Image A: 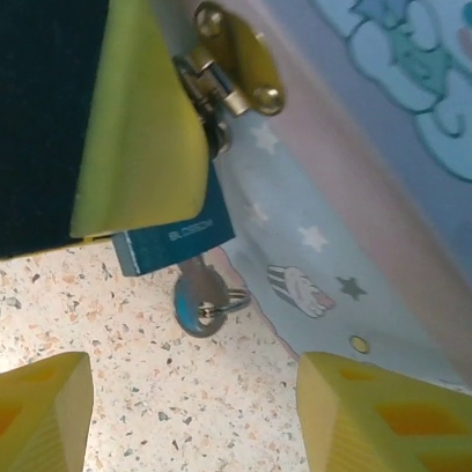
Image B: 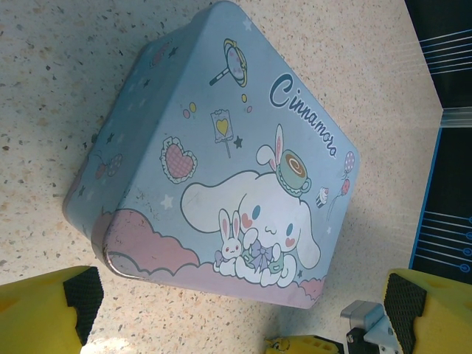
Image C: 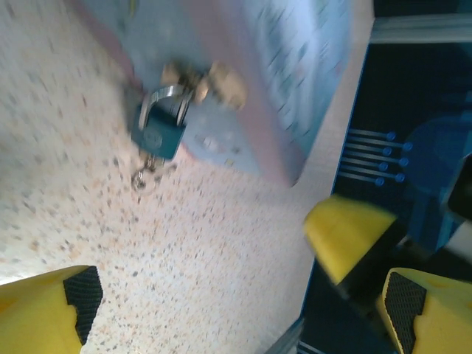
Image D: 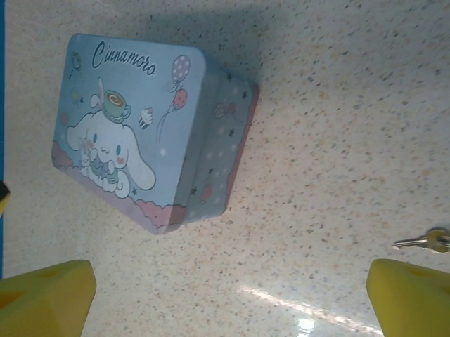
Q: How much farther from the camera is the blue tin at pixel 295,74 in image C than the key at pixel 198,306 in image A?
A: 47 mm
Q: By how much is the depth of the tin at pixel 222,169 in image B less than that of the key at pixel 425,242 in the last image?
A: 30 mm
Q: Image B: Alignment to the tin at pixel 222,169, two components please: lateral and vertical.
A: 9 mm left, then 14 mm up
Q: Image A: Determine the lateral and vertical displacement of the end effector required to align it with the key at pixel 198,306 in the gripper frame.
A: 1 mm right, then 15 mm up
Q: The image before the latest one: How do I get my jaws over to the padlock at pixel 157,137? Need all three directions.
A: 41 mm left, then 26 mm up, then 67 mm forward
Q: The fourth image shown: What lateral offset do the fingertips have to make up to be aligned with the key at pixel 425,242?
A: 120 mm right
